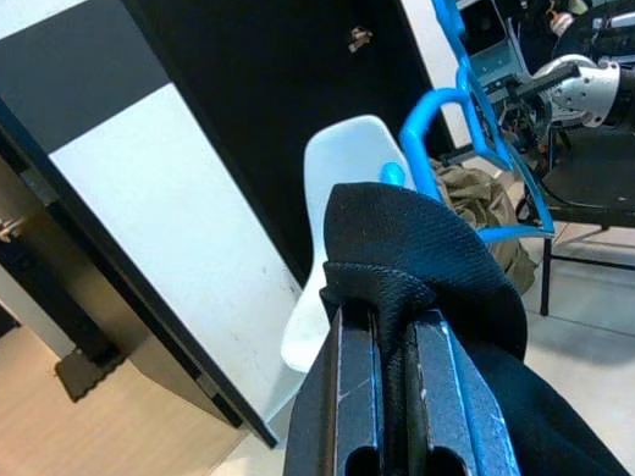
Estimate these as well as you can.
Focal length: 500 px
**Question:** Find the distance between the spot at pixel [261, 419] and the camera.
**Answer:** 1.355m

**Question:** Give me the depth of the spot at pixel [335, 311].
**Answer:** 0.096m

**Question:** The spot at pixel [420, 209] vs the spot at pixel [497, 418], which is nearer the lens?
**Answer:** the spot at pixel [497, 418]

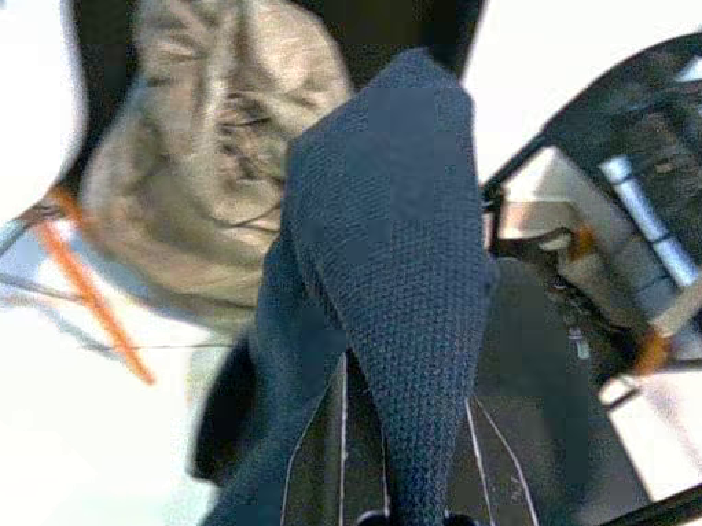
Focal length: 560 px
**Question:** Find the distance between the spot at pixel [438, 390] and the camera.
**Answer:** 0.071m

**Question:** Give me the depth of the spot at pixel [621, 72].
**Answer:** 0.613m

**Question:** The spot at pixel [235, 30] vs the spot at pixel [370, 423], which is nearer the lens?
**Answer:** the spot at pixel [370, 423]

